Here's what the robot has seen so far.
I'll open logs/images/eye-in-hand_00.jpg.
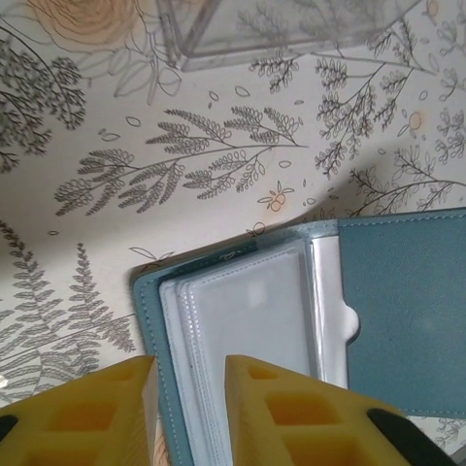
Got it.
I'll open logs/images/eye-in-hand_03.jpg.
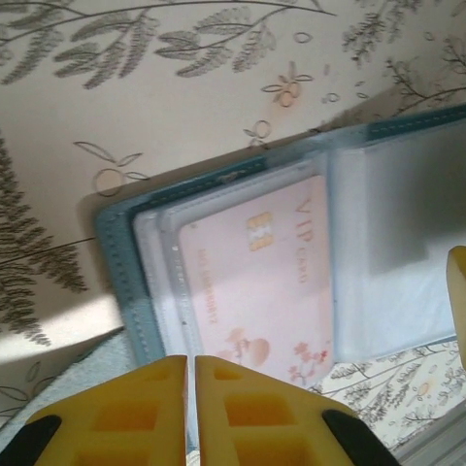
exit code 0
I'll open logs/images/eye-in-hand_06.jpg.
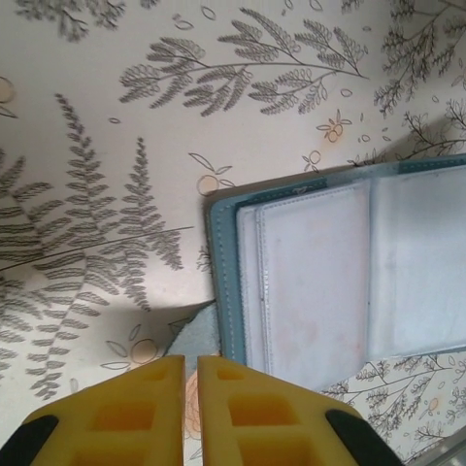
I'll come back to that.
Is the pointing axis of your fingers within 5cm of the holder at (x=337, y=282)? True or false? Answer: False.
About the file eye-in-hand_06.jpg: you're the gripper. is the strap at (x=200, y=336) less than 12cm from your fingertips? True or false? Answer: True.
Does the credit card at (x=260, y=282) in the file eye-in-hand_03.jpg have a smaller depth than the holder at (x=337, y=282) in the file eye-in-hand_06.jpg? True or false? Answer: True.
